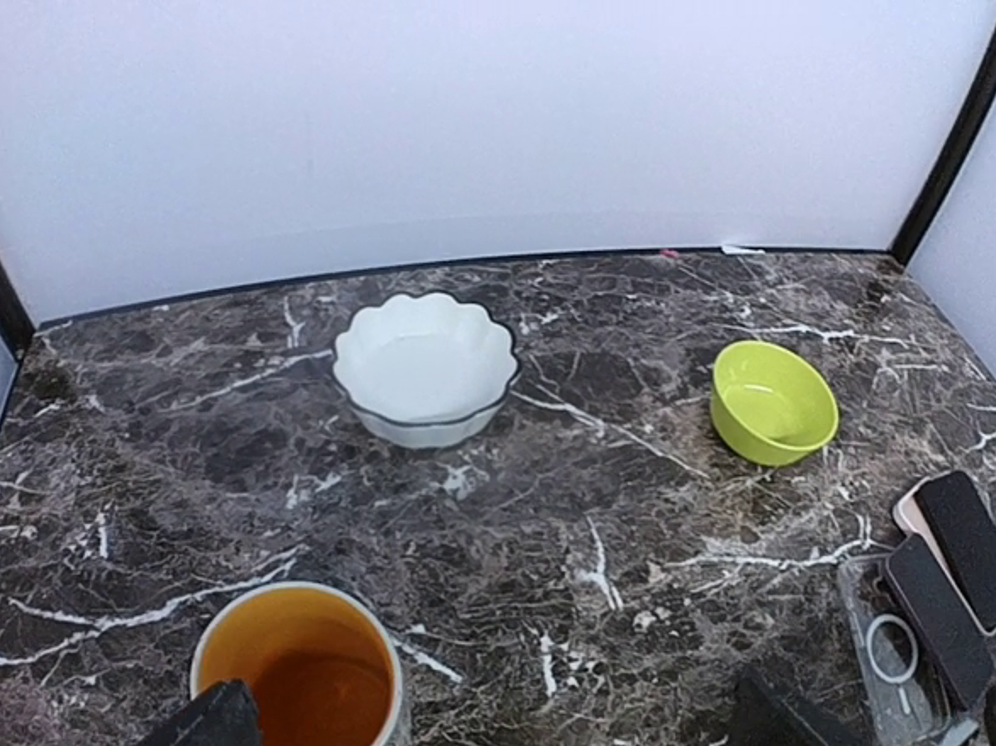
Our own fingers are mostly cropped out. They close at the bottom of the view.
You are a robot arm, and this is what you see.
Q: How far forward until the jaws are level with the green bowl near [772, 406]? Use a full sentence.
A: The forward offset of the green bowl from the gripper's fingertips along the gripper's axis is 36.1 centimeters.
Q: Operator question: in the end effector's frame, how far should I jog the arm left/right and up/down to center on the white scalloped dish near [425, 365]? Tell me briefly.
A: Go 5.0 centimeters to the left and 7.0 centimeters down.
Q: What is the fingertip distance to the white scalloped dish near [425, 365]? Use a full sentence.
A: Measured from the fingertips, the white scalloped dish is 38.7 centimeters away.
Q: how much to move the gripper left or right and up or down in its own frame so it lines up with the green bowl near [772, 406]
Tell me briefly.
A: Move 24.6 centimeters to the right and 9.7 centimeters down.
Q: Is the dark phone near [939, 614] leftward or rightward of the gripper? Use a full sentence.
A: In the photo, the dark phone near [939, 614] is found to the right of the gripper.
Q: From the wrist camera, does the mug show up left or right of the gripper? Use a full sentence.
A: The lateral correction needed for the mug is to the left.
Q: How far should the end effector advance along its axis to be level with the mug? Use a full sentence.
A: The approach depth from the fingertips to the mug is about 15.1 centimeters.
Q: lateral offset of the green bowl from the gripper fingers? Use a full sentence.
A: The side offset from the fingertips to the green bowl works out to 24.6 centimeters to the right.
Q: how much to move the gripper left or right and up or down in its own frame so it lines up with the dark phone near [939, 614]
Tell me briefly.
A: Shift 34.8 centimeters to the right and 19.2 centimeters down.
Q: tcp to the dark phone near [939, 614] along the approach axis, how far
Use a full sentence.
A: The forward offset of the dark phone near [939, 614] from the gripper's fingertips along the gripper's axis is 17.9 centimeters.
